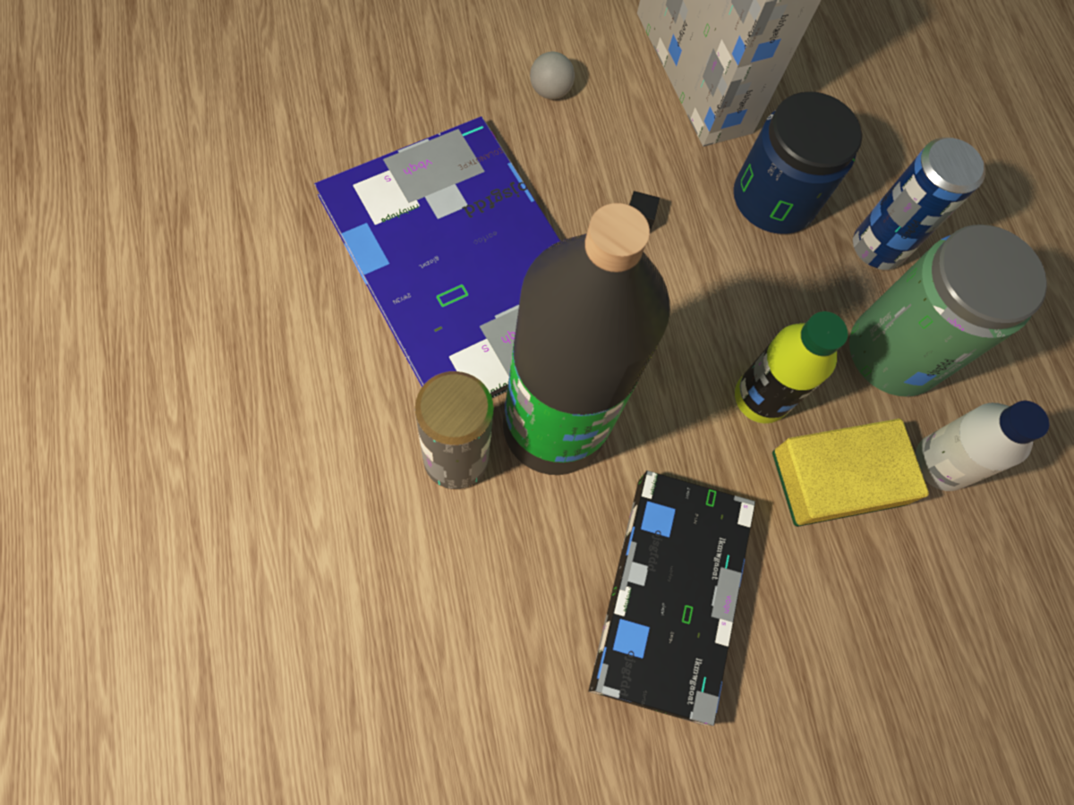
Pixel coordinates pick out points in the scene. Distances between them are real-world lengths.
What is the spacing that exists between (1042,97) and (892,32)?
0.168 m

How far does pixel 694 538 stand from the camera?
2.116 ft

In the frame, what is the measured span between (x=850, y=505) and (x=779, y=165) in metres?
0.289

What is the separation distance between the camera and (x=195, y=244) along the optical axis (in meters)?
0.734

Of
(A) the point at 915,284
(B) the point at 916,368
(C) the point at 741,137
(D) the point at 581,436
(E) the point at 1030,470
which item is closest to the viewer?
(D) the point at 581,436

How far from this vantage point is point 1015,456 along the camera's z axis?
24.88 inches

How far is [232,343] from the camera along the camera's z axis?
0.705 metres

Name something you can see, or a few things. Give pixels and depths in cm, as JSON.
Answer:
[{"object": "ball", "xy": [552, 75], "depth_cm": 78.1}]

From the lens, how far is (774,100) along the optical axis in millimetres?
840

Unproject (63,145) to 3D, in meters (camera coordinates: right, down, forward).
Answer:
(-0.429, -0.233, 0.756)

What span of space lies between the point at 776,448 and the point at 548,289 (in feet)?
1.075

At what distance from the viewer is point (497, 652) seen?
639mm

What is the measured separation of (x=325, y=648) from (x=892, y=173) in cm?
68.3

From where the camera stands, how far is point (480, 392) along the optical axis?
56.6cm

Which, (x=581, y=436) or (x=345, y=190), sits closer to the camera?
(x=581, y=436)

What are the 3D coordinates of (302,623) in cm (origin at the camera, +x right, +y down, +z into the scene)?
(-17.9, 16.8, 63.4)

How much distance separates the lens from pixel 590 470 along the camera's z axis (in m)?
0.694

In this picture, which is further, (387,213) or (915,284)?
(387,213)
